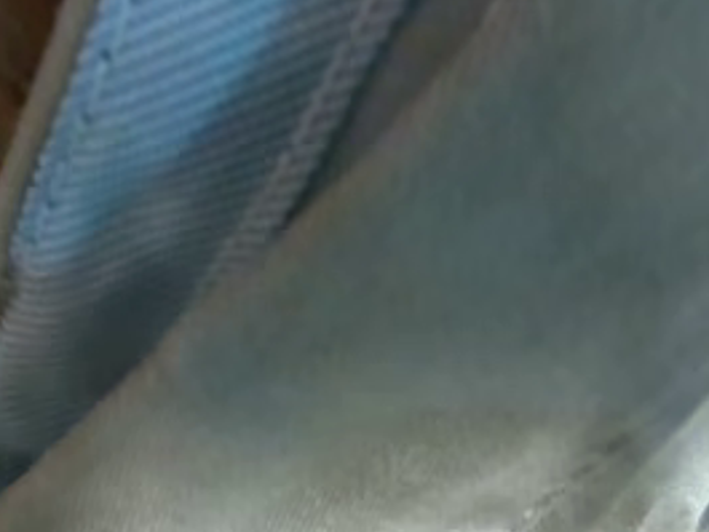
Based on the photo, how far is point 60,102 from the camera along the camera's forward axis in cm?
5.4

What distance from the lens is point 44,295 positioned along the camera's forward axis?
63 millimetres

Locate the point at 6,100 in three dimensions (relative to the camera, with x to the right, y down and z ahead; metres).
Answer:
(-0.023, -0.011, 0.056)

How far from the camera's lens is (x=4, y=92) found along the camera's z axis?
5.6 cm

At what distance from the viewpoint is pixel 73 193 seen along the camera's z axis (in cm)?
5.8

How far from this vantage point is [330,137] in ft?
0.187

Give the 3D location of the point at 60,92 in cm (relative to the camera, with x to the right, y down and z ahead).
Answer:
(-1.8, -1.1, 5.4)

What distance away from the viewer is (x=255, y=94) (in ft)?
0.182

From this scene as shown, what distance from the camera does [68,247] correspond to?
0.061 m

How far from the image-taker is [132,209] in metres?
0.059

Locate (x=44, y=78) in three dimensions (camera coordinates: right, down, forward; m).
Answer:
(-0.019, -0.012, 0.054)

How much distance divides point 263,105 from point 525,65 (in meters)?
0.017

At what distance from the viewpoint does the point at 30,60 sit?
5.5 centimetres
